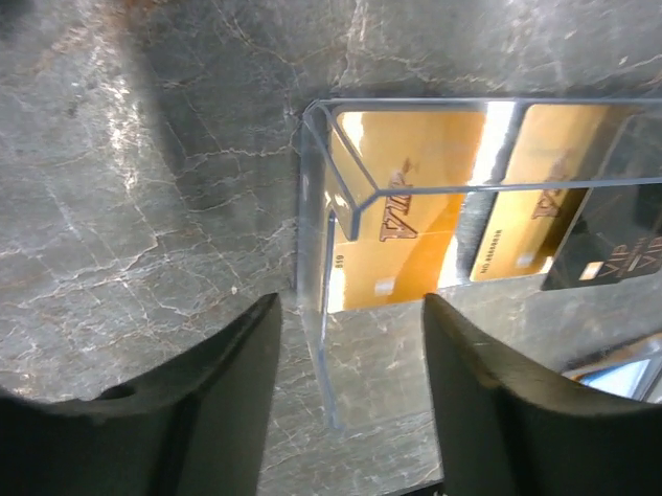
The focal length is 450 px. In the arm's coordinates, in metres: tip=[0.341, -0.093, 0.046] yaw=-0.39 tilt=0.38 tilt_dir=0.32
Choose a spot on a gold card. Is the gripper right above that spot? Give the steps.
Gold card: pixel (416, 145)
Going straight down, the gripper lands at: (322, 235)
Error right in the image ≈ 0.037 m
Error up in the image ≈ 0.034 m
Image right, in the arm's axes = (cos(yaw), sin(yaw)) = (cos(-0.39), sin(-0.39)) = (0.925, -0.380)
Image up, in the arm's axes = (-sin(yaw), cos(yaw)) = (0.380, 0.925)
Move = error right · image right + error up · image up = 0.037 · (0.925, -0.380) + 0.034 · (0.380, 0.925) = (0.047, 0.017) m
New position = tip + move = (0.341, -0.093) + (0.047, 0.017) = (0.388, -0.076) m
Distance to move = √(0.047² + 0.017²) = 0.050 m
Lined up (within 0.02 m)? 0.050 ≥ 0.02, so no
